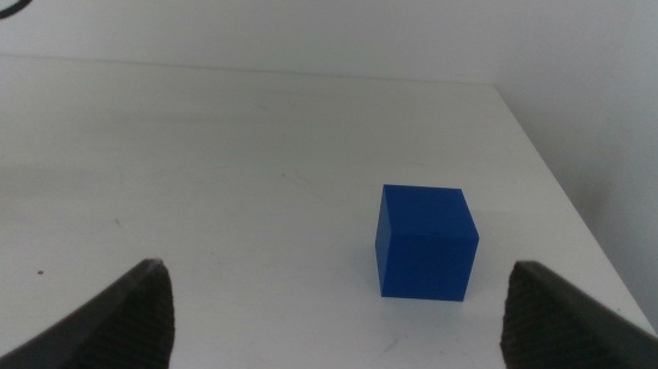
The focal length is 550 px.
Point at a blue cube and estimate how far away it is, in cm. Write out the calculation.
Position in the image: (428, 235)
Edges: (423, 297), (430, 188)
Apparent size = √((430 − 423)² + (297 − 188)²) = 109 px
Real size ≈ 6.8 cm
Distance = focal length × real size ÷ apparent size = 550 × 6.8 ÷ 109 = 34.3 cm
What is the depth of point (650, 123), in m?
0.567
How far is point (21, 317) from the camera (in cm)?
31.1
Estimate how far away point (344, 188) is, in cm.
44.8
